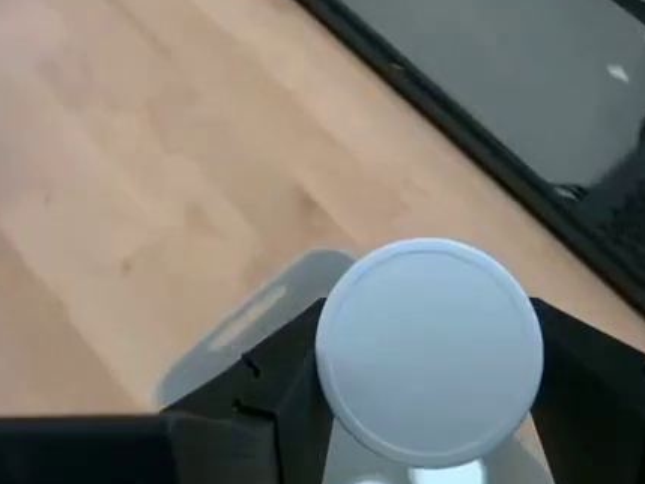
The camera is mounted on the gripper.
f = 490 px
Say the depth of the round cap located at (x=430, y=314).
Approximately 7.9cm
Distance of the spot at (x=498, y=275) from camera < 17cm?
Yes
Tell me: the spot at (x=433, y=423) or the spot at (x=519, y=442), which is nearer the camera?
The spot at (x=433, y=423)
